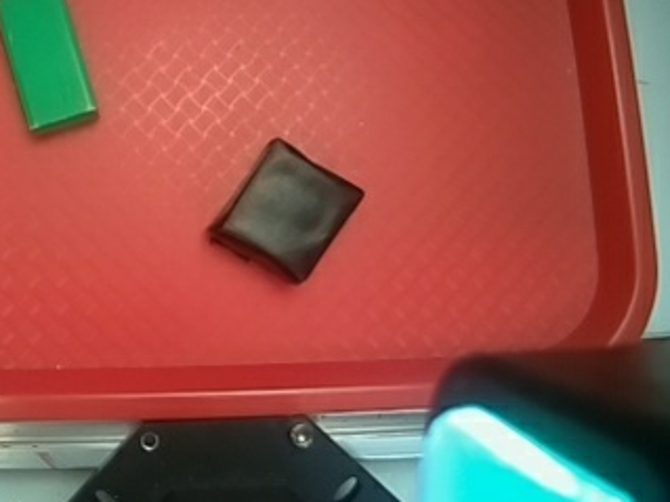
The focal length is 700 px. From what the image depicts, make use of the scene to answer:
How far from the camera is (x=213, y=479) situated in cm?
26.2

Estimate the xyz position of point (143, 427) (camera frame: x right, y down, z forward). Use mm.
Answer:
(-72, 69, 265)

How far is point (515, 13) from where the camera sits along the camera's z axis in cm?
31.2

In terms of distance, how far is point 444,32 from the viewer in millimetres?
304

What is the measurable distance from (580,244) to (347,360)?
110mm

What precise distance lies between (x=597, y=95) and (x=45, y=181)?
23.5 cm

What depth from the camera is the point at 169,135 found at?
27.6cm

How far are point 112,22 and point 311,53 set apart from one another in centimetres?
8.5

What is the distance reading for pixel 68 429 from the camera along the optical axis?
0.265 m

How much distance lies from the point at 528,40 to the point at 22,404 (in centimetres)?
25.9

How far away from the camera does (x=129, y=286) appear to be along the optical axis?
0.272 metres

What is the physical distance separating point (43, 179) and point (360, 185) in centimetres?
13.0

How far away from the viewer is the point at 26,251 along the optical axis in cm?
26.3

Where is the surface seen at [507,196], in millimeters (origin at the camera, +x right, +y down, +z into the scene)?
(72, -23, 309)

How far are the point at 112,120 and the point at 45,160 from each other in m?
0.032

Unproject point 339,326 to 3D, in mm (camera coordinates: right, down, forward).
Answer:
(2, 31, 291)

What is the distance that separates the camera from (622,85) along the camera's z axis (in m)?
0.311

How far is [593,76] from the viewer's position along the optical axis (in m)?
0.315
